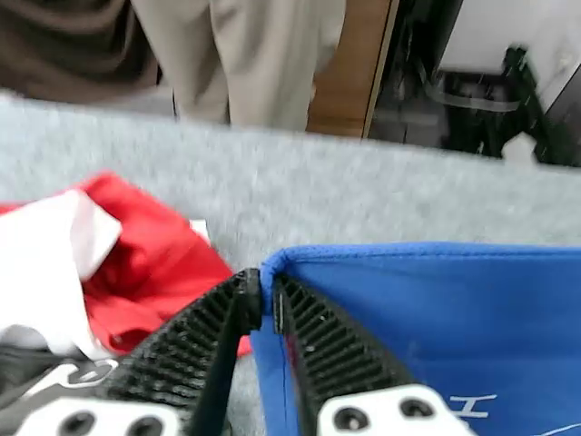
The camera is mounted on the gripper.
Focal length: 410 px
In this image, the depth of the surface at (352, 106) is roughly 97.8 cm.
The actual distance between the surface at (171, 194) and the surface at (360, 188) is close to 16.0 cm.
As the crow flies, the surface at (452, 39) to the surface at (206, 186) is 112.0 cm.
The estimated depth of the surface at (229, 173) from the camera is 35.9 cm.
